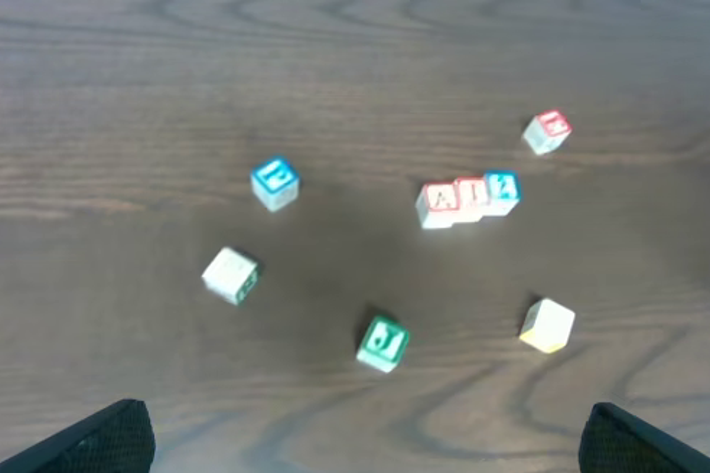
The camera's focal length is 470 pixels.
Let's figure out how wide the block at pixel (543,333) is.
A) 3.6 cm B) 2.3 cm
A) 3.6 cm
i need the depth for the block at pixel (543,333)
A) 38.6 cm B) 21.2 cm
A) 38.6 cm
